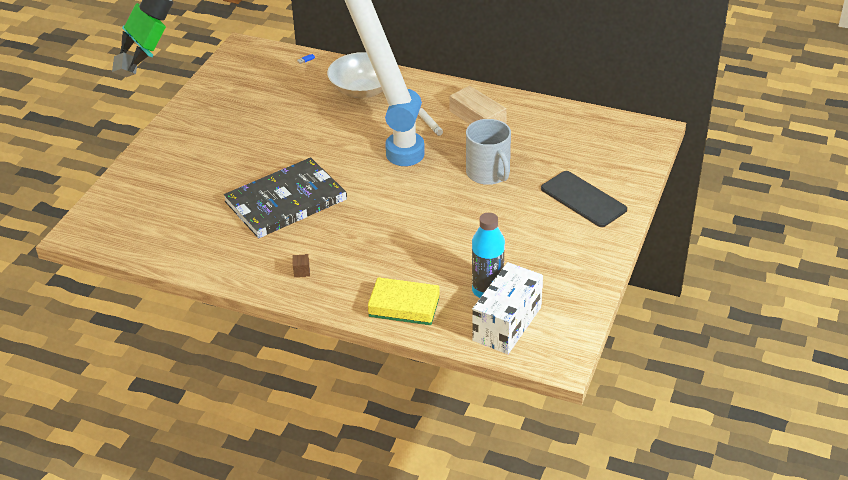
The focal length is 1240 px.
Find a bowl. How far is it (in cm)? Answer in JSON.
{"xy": [354, 76], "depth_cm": 256.3}
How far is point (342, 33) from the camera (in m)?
2.99
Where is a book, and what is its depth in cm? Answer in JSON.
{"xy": [284, 197], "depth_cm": 225.8}
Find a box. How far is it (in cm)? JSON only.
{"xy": [507, 308], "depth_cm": 195.1}
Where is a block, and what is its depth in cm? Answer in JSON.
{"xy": [475, 106], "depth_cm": 241.9}
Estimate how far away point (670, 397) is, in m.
2.89
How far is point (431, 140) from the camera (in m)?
2.41
